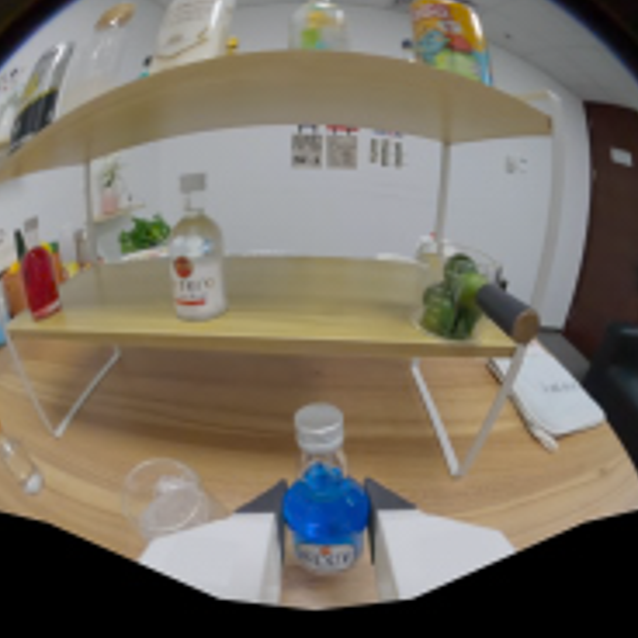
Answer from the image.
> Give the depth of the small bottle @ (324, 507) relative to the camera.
Approx. 8.8 centimetres.
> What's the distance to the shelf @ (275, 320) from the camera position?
Approx. 20.0 centimetres.
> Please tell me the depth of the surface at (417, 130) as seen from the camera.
Approx. 26.0 centimetres.
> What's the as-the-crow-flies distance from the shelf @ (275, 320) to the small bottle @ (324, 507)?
Approx. 13.2 centimetres.
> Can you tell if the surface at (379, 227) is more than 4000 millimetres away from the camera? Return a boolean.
False
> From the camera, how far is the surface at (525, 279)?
Approx. 209.2 centimetres.
